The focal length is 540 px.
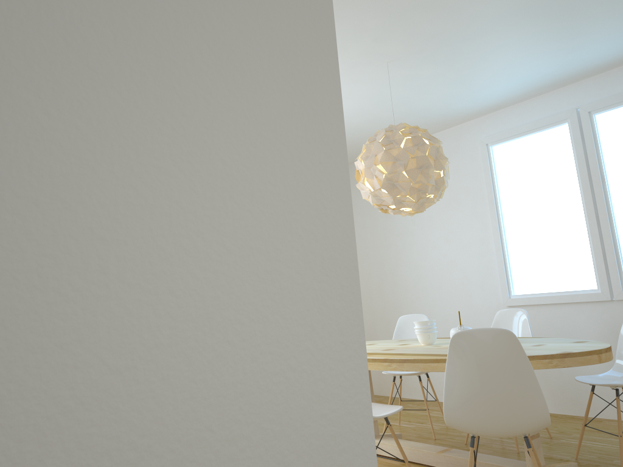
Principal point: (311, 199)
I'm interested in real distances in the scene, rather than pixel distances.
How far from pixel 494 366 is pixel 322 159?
81.7 inches

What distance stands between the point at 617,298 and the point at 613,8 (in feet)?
7.07

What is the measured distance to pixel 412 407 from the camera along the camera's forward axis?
17.2 feet

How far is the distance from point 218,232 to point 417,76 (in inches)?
157

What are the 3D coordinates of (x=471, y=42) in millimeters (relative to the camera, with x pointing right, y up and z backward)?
(1086, 1062, -3649)

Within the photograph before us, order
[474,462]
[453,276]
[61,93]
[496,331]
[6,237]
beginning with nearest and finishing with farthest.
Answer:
[6,237] → [61,93] → [496,331] → [474,462] → [453,276]

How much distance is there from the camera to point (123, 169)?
1.04 feet

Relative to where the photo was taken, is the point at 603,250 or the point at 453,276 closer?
the point at 603,250

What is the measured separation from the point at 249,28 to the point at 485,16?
328 cm

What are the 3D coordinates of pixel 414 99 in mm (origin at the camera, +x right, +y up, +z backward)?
(883, 858, -4611)

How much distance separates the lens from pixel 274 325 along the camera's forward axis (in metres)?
0.36

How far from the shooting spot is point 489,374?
2.23 m

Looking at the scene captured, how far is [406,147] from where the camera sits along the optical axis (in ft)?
11.2

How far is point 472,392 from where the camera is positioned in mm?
2262

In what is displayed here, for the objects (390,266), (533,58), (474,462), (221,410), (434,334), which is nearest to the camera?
(221,410)

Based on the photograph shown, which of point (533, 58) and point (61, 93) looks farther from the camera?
point (533, 58)

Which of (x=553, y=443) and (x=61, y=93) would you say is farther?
(x=553, y=443)

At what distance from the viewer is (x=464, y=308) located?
523 centimetres

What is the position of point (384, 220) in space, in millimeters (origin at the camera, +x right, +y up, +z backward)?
(831, -237, -6107)

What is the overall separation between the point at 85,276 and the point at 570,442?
4.15 m

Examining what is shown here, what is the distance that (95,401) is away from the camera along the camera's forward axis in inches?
11.1

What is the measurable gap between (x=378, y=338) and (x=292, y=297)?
594 centimetres

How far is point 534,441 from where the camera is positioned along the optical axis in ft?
9.55
